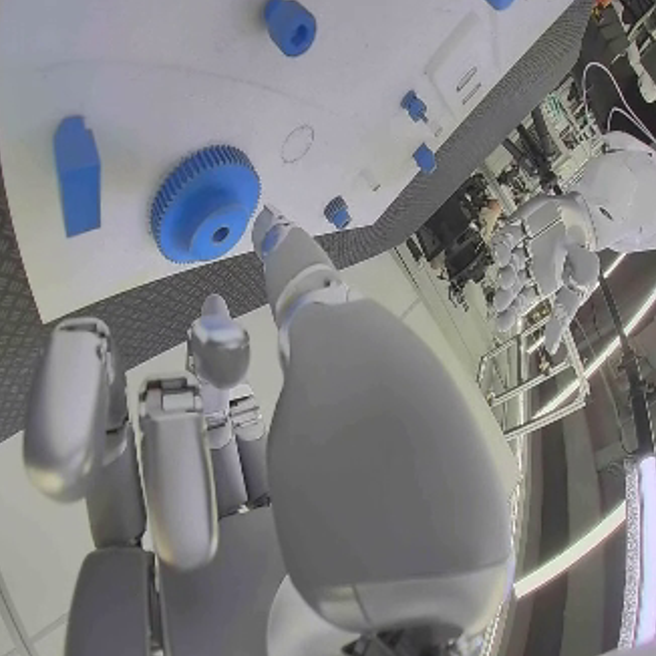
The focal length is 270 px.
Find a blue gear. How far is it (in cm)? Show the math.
Pixel: (206, 202)
Opposite edges: (175, 263), (232, 148)
Size in the image = sqrt((232 - 175)**2 + (263 - 148)**2) = 128 px
Actual size ~ 5.7 cm
Distance from the camera = focal length * actual size / size in the image = 270 * 5.7 / 128 = 12.0 cm
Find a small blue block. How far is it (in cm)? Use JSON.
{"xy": [77, 174], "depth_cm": 5.7}
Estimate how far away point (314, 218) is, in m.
0.257
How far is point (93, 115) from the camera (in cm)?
6.6
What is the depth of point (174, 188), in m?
0.110
